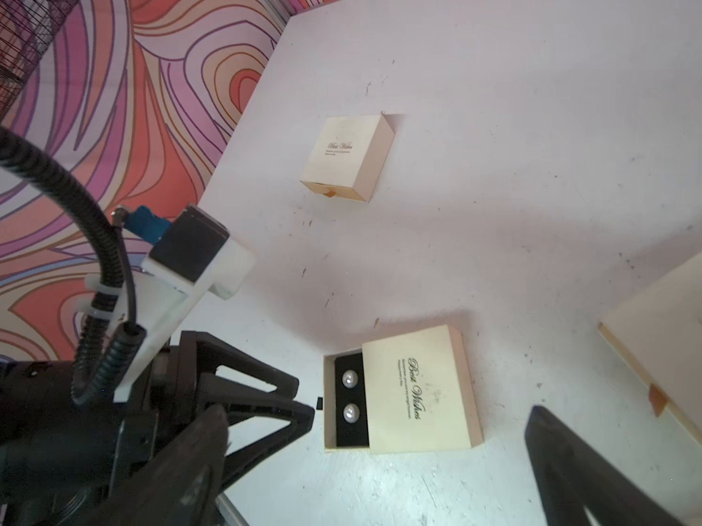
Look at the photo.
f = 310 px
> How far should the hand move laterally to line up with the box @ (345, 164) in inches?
It's 1.5 inches left.
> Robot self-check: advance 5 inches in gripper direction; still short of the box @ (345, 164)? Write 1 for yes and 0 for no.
1
